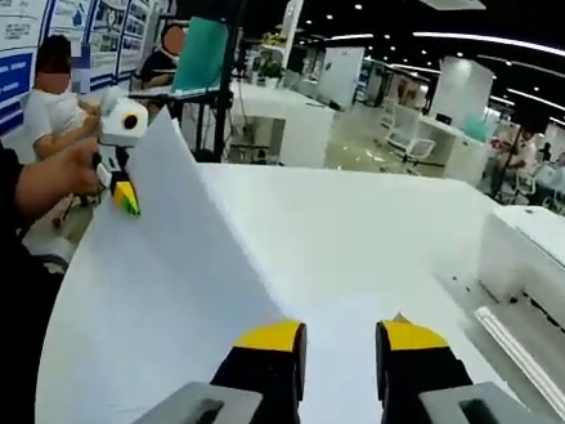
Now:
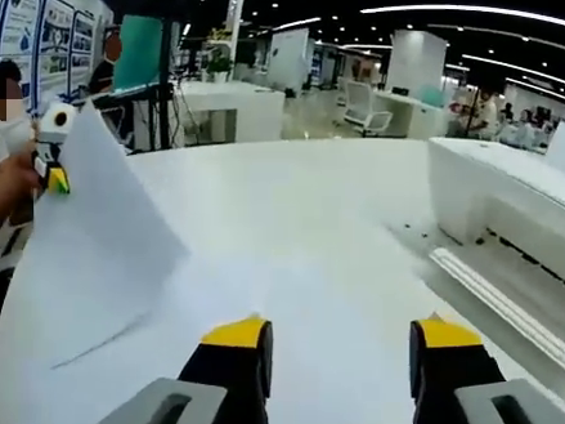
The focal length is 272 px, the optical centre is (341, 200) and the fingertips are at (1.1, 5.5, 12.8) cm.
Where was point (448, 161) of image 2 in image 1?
[498, 229]
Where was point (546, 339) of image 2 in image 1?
[553, 393]
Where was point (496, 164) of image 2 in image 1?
[536, 237]
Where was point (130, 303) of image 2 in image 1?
[195, 338]
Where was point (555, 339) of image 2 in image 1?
[560, 393]
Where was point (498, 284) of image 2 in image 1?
[525, 343]
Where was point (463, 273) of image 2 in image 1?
[500, 332]
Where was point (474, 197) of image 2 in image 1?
[514, 264]
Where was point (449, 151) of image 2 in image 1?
[501, 220]
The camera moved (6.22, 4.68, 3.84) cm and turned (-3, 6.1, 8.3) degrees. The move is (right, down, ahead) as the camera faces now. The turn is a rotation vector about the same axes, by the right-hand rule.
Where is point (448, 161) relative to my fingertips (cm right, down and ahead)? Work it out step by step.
Same point in image 1: (498, 229)
Lens distortion: too large to triangulate
Depth by eye ≈ 32.6 cm
Right of the camera ≈ 13.7 cm
Down from the camera ≈ -4.9 cm
Offset = (right, down, depth) - fingertips = (13.7, -4.9, 32.6) - (1.1, 5.5, 12.8) = (12.6, -10.4, 19.8) cm
Is that point where the fingertips would close? no
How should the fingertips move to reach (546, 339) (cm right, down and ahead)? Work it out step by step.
Same point in image 1: (553, 393)
Lens distortion: too large to triangulate
Depth by eye ≈ 19.0 cm
Right of the camera ≈ 21.0 cm
Down from the camera ≈ 14.2 cm
Offset = (right, down, depth) - fingertips = (21.0, 14.2, 19.0) - (1.1, 5.5, 12.8) = (19.9, 8.7, 6.2) cm
Is that point where the fingertips would close? no
